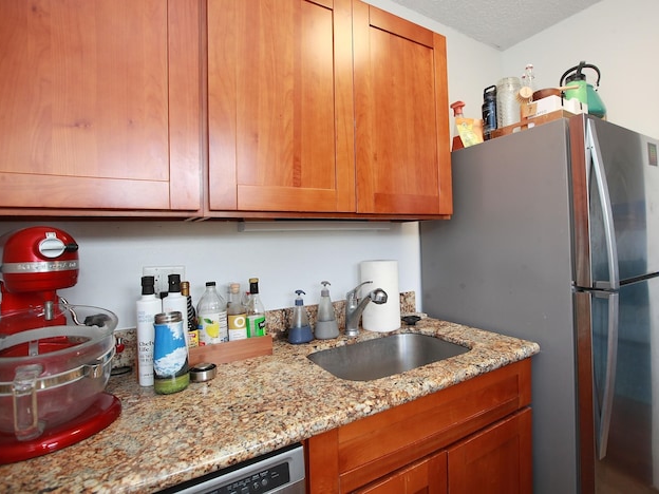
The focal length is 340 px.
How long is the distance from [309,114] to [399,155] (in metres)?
0.38

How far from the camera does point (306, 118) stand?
108 cm

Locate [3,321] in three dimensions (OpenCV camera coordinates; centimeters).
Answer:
(-76, 17, 80)

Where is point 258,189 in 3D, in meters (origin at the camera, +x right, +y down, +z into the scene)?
(-0.21, -0.17, 1.00)

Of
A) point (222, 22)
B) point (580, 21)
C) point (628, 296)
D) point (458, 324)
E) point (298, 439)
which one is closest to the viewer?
point (298, 439)

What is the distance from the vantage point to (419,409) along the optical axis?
95 centimetres

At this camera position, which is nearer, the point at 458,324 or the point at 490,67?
the point at 458,324

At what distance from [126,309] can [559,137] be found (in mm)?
1575

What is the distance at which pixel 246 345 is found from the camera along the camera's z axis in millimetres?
1160

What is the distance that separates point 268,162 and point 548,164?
97 cm

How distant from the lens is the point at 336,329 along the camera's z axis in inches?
54.9

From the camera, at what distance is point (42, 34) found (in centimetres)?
76

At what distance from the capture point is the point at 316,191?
1100 mm

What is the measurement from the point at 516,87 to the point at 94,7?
158cm

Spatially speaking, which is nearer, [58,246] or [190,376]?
[58,246]

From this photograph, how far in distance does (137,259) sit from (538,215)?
1.42 meters

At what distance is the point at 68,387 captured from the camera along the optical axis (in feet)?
2.34

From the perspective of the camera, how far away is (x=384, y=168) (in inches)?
48.7

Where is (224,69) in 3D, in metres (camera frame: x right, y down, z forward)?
(-0.29, -0.50, 0.95)

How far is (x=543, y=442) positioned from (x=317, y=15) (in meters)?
1.70

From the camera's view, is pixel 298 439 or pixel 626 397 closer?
pixel 298 439

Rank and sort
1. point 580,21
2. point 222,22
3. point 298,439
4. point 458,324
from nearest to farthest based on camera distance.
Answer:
point 298,439, point 222,22, point 458,324, point 580,21

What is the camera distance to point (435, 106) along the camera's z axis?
4.50 ft
